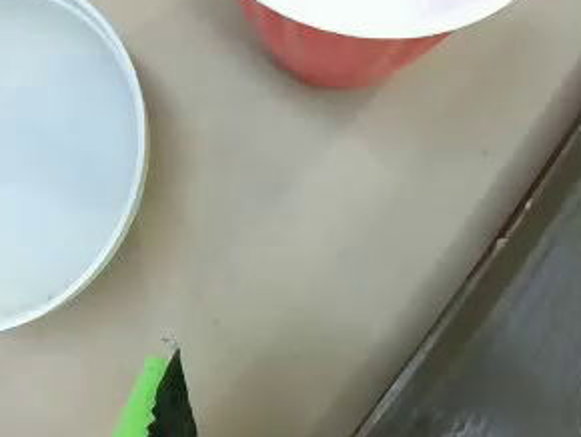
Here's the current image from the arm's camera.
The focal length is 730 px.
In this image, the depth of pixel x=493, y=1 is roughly 15.2 cm.
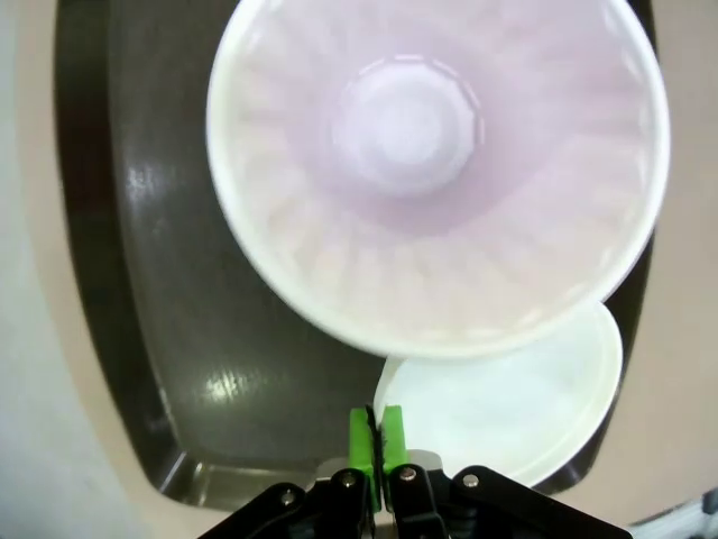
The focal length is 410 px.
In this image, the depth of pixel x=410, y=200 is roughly 17.8 cm.
